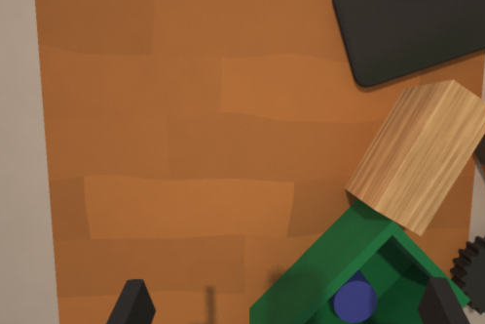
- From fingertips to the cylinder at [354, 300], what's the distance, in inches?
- approximately 4.0 in
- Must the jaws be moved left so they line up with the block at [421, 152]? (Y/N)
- N
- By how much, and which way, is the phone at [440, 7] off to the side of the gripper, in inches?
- 4.1 in right
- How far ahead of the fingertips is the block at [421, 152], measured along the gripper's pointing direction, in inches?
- approximately 2.9 in
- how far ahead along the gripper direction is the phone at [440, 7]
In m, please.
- approximately 0.156 m
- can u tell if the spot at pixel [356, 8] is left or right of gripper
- right
